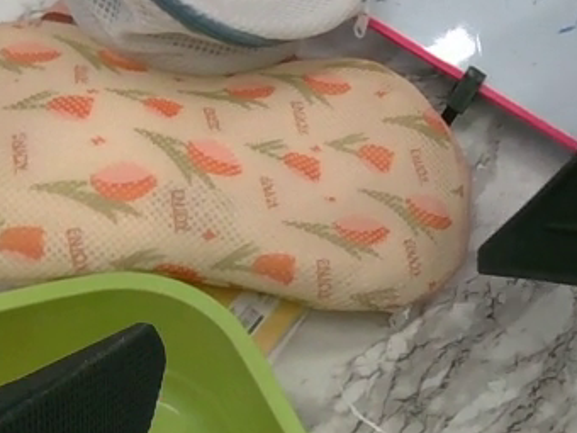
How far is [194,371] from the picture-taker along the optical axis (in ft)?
1.182

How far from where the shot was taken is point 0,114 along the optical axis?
0.397 metres

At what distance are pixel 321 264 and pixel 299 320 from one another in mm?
56

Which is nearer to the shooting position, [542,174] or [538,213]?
[538,213]

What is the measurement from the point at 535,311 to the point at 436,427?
0.099 meters

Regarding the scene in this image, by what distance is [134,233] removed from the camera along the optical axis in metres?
0.370

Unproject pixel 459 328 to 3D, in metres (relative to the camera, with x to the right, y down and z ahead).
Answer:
(0.101, 0.066, 0.422)

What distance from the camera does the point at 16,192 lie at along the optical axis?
0.373 meters

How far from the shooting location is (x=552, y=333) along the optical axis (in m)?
0.426

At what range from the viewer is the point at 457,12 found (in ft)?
1.573

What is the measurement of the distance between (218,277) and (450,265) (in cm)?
12.9

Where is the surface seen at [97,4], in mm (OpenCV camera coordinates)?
(-101, -116, 430)

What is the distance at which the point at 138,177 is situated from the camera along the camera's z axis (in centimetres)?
37.8

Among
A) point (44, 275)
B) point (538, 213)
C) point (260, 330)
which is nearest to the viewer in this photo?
point (538, 213)

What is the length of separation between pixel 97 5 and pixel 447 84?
0.229 m

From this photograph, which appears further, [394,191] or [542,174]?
[542,174]

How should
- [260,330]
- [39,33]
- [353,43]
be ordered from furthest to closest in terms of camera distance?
1. [353,43]
2. [39,33]
3. [260,330]

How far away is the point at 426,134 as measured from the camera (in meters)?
0.434

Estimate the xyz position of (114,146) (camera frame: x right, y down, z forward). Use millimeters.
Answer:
(-84, -34, 385)

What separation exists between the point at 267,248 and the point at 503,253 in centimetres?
12.0

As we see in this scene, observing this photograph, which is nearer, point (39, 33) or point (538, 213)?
point (538, 213)

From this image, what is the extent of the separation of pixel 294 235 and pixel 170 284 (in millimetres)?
73

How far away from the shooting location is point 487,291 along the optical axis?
0.436 metres
